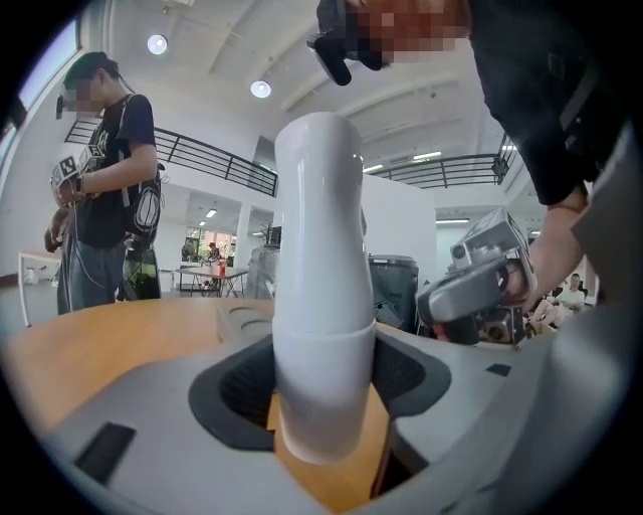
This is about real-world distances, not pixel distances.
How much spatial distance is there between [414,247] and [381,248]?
571 millimetres

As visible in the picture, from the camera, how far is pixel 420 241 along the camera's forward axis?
219.4cm

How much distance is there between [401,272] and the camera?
1.505 metres

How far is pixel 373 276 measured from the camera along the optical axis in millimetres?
1677

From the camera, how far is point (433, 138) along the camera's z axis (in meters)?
4.750

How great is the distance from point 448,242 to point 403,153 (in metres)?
4.899

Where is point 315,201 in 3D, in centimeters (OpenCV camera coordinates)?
(-0.3, -3.4, 9.6)

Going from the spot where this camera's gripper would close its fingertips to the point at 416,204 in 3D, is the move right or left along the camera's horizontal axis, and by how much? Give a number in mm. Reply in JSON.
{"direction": "right", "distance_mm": 1627}

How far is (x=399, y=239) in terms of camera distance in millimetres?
2413

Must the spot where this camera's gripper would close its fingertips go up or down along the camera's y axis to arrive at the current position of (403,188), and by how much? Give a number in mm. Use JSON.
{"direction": "up", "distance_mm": 1244}

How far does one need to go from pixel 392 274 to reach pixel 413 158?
24.437ft

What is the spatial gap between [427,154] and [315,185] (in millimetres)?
8571

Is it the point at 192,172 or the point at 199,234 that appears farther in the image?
the point at 199,234

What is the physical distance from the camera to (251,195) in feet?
14.537

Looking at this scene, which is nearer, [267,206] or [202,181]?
[202,181]

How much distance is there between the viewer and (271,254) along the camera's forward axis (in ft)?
4.781

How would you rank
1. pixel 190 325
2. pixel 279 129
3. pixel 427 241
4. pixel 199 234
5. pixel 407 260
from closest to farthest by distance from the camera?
pixel 190 325, pixel 407 260, pixel 427 241, pixel 279 129, pixel 199 234

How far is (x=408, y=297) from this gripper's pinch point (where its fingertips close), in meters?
1.721

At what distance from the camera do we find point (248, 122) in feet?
13.476

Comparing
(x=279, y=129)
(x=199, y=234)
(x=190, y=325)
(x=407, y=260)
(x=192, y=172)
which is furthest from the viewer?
(x=199, y=234)

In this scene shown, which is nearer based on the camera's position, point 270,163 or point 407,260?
point 407,260

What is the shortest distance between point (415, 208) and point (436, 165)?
290.9 centimetres

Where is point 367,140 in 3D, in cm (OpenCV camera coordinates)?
(212.6, -521.9, 581.8)

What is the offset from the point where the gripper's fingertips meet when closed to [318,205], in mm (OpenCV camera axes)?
(-9, -85, -14)

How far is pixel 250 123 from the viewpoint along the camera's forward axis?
4167mm

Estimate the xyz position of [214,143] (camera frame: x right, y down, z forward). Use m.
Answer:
(-3.244, -3.394, 3.443)

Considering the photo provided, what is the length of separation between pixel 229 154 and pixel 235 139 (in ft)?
2.440
